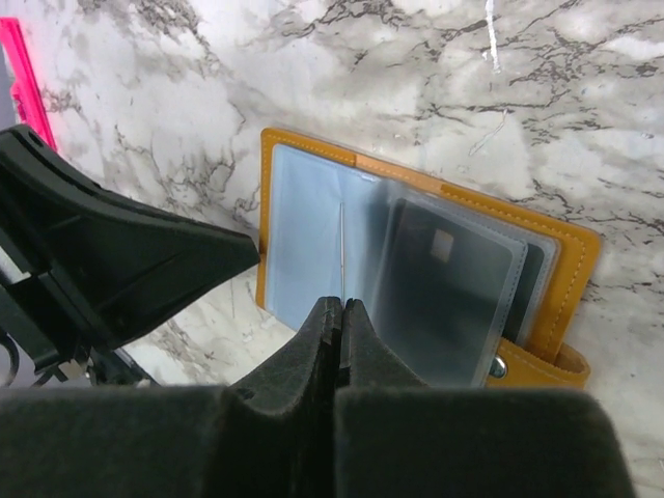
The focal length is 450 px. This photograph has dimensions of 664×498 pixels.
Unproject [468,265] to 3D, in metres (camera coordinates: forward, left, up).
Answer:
(0.159, -0.049, -0.006)

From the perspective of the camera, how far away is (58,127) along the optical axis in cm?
42.8

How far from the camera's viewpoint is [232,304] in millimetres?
295

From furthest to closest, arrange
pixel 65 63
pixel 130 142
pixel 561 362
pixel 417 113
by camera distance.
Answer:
pixel 65 63, pixel 130 142, pixel 417 113, pixel 561 362

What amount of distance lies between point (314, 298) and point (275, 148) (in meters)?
0.08

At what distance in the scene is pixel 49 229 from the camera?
0.626 feet

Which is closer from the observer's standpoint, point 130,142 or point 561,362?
point 561,362

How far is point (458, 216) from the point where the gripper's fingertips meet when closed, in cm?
5.3

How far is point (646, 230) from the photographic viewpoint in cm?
12.8

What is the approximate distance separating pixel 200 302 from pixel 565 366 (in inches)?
9.71

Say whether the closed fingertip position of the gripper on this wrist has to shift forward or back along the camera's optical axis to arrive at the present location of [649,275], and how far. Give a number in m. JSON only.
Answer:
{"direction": "back", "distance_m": 0.019}

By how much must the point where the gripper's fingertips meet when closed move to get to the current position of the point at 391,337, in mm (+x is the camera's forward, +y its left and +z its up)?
(44, -22, -19)

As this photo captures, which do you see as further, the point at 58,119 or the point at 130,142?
the point at 58,119

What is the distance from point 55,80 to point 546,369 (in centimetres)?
44.9

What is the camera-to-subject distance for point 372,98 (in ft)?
0.60

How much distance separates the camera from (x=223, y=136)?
10.20 inches

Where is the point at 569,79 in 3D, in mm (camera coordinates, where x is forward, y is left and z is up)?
(133, -73, 52)

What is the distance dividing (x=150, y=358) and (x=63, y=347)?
228 mm

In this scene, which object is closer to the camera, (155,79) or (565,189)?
(565,189)

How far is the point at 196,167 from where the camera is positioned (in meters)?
0.29

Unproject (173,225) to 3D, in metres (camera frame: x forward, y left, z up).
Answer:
(0.218, 0.075, 0.011)

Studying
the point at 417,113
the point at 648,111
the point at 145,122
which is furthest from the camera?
the point at 145,122

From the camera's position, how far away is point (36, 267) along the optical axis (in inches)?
7.19

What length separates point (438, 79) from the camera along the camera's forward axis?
163 mm

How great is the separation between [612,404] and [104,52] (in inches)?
14.75

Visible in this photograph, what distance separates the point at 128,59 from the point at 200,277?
0.18 m

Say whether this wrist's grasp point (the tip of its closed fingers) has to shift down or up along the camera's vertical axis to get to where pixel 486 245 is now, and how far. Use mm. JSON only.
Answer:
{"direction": "up", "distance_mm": 21}
